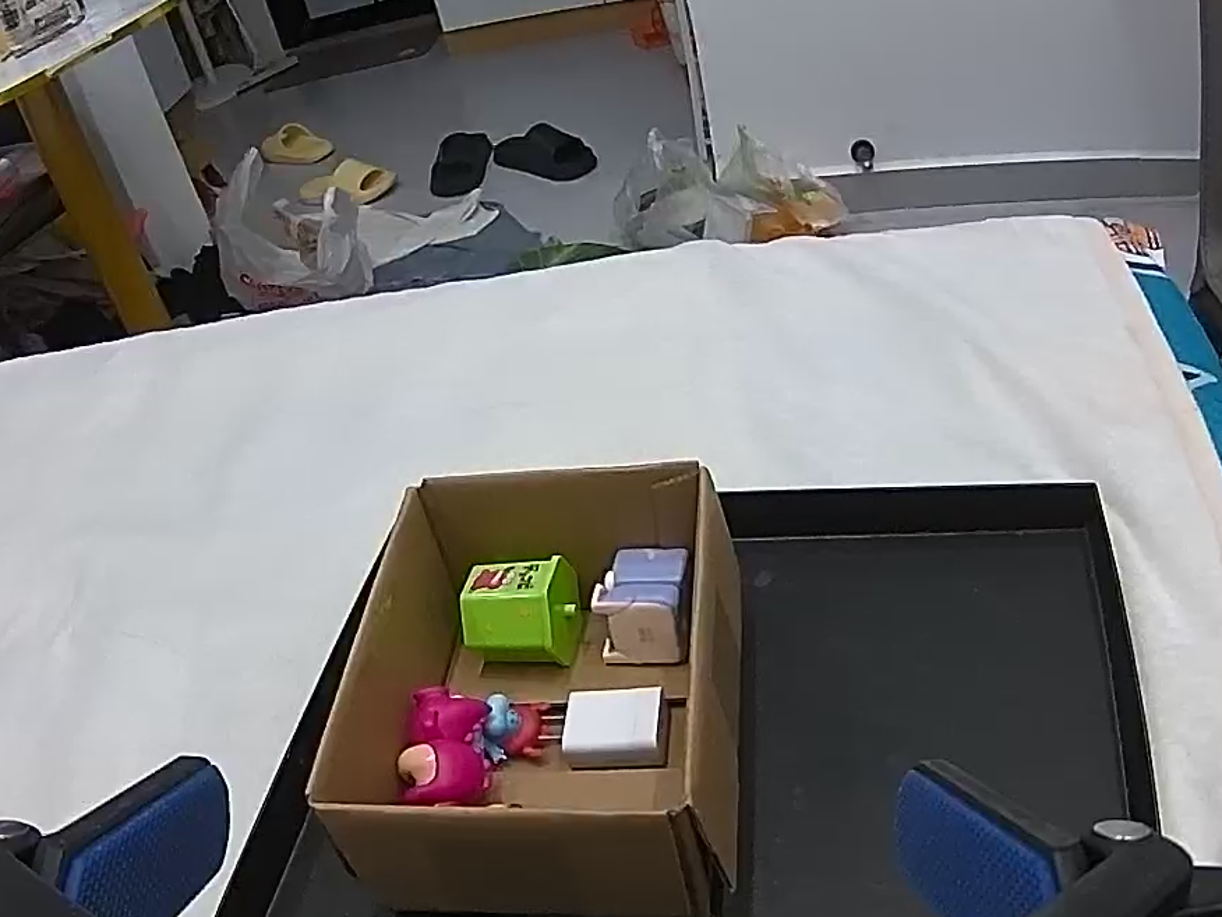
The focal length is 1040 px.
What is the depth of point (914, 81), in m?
1.525
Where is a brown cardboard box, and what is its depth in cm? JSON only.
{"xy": [640, 846], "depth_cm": 36.4}
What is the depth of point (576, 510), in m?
0.513
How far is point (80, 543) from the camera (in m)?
0.728
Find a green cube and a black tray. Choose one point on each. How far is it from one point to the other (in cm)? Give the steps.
Green cube: pixel (525, 606), depth: about 50.4 cm
Black tray: pixel (913, 625), depth: about 50.8 cm
Gap in the image plane: about 19.7 cm
Depth gap = 50.8 - 50.4 = 0.4 cm
Straight-line distance = sqrt(gap in the image plane^2 + depth gap^2) = sqrt(19.7^2 + 0.4^2) = 19.7 cm
